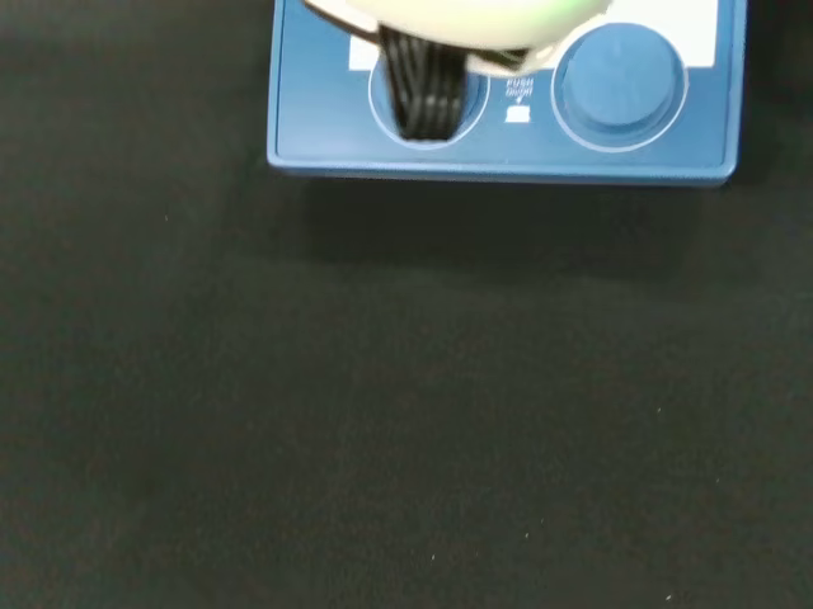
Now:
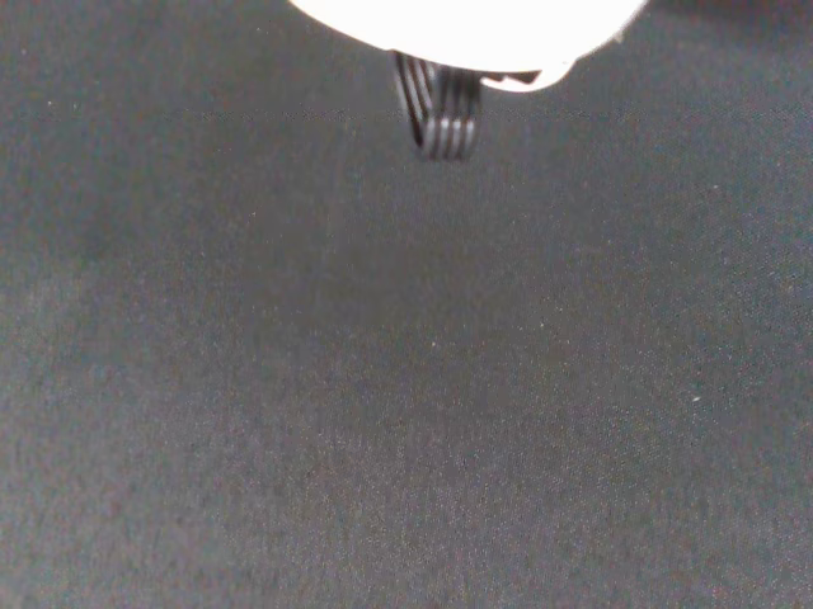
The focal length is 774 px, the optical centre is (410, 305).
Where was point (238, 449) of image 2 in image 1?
out of view
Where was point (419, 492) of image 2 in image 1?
out of view
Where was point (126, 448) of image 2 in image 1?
out of view
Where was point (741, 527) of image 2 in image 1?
out of view
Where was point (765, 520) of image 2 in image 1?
out of view
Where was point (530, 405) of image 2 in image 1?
out of view
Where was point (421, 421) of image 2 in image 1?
out of view
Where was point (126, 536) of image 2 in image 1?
out of view
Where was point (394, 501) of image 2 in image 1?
out of view
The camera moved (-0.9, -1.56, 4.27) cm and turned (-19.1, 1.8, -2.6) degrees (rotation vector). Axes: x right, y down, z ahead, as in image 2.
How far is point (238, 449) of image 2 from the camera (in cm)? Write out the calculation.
Same point in image 1: out of view, so can't triangulate
Depth ≈ 21.8 cm
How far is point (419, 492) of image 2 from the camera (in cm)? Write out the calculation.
Same point in image 1: out of view, so can't triangulate
Depth ≈ 21.2 cm
